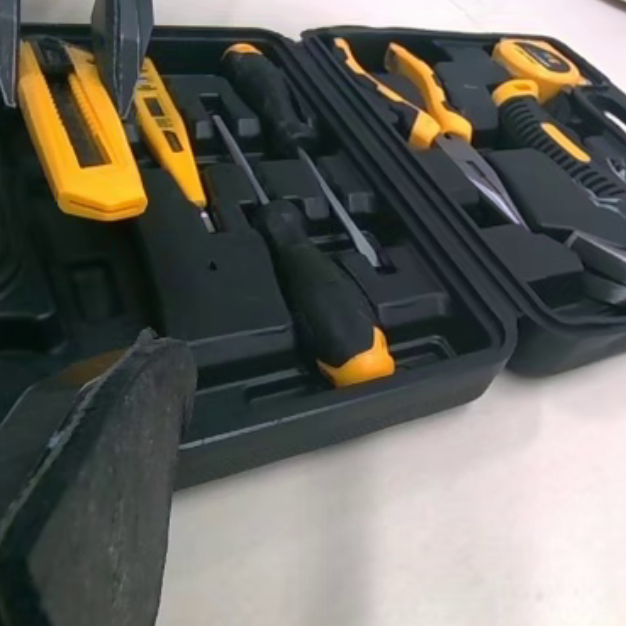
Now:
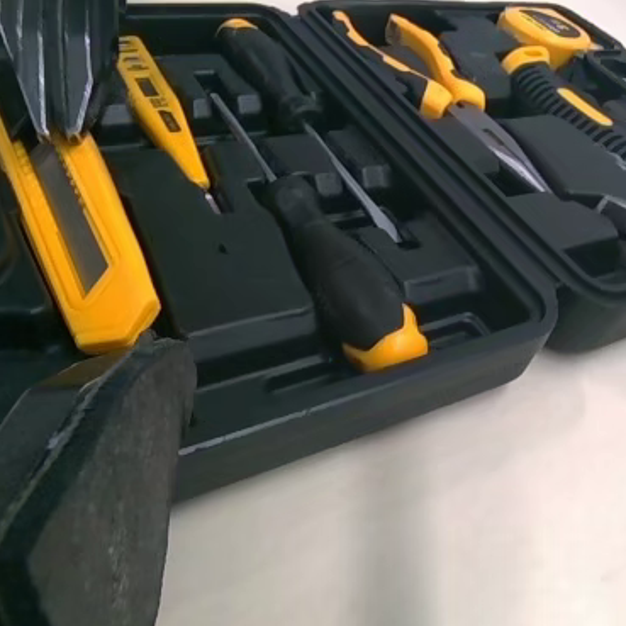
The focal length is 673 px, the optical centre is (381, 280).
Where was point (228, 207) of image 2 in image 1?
[221, 227]
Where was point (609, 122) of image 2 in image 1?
[588, 159]
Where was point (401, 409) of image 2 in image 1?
[365, 423]
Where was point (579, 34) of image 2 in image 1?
[569, 69]
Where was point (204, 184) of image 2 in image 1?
[201, 203]
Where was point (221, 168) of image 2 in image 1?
[218, 189]
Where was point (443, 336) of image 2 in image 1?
[412, 356]
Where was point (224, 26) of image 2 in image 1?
[231, 50]
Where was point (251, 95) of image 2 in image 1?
[251, 119]
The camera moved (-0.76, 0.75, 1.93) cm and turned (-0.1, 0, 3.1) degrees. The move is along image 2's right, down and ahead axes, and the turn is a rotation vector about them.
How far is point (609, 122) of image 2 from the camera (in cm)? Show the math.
In image 1: (588, 159)
Lens distortion: small
With the camera's turn undone = (588, 159) rotated by (0.1, 0, -3.1) degrees = (581, 147)
Shift in x = 581 - 609 = -28 px
Pixels from centre = 581 - 381 = 200 px
Depth = (focal length * move right - pixels from centre * move ahead) / shift = (673 * (-0.76) - 200 * 1.93) / (-28) = (-511.48 - 386) / (-28) = -897.48 / (-28) = 32.1 cm
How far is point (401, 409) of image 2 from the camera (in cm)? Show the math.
In image 1: (365, 423)
Lens distortion: small
With the camera's turn undone = (365, 423) rotated by (0.1, 0, -3.1) degrees = (373, 422)
Shift in x = 373 - 401 = -28 px
Pixels from centre = 373 - 381 = -8 px
Depth = (focal length * move right - pixels from centre * move ahead) / shift = (673 * (-0.76) - (-8) * 1.93) / (-28) = (-511.48 - (-15.44)) / (-28) = -496.04 / (-28) = 17.7 cm
